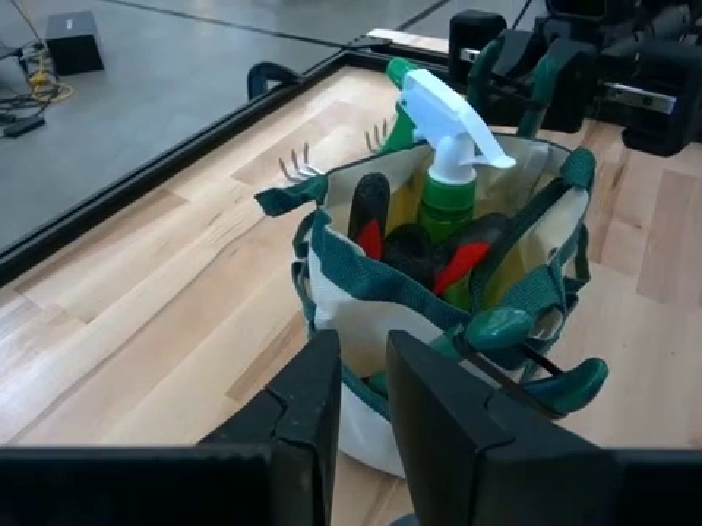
the spot at pixel [40, 41] vs the spot at pixel [37, 187] closest: the spot at pixel [37, 187]
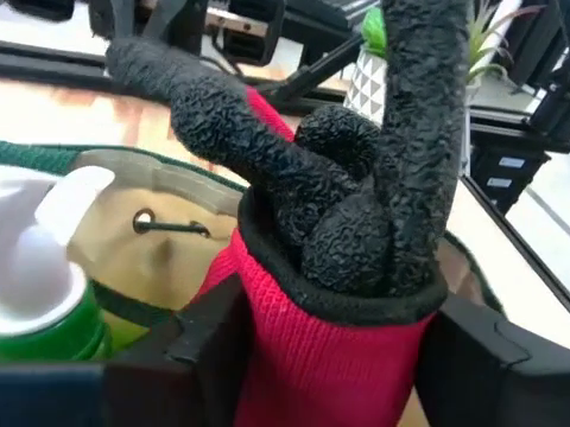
the green spray bottle at [30, 301] vs the spot at pixel [188, 107] closest: the spot at pixel [188, 107]
